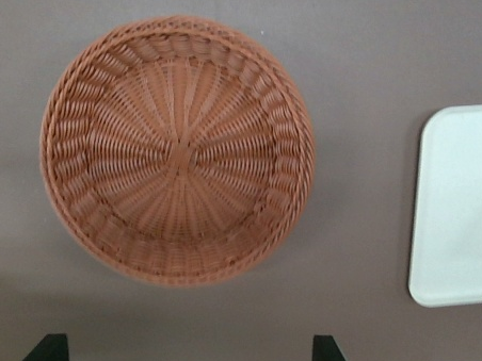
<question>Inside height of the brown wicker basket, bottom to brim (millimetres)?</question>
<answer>45</answer>
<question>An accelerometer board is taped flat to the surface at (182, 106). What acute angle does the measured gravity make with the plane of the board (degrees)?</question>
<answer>88</answer>
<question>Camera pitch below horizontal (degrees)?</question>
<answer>75</answer>
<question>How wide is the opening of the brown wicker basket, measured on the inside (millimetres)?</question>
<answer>277</answer>
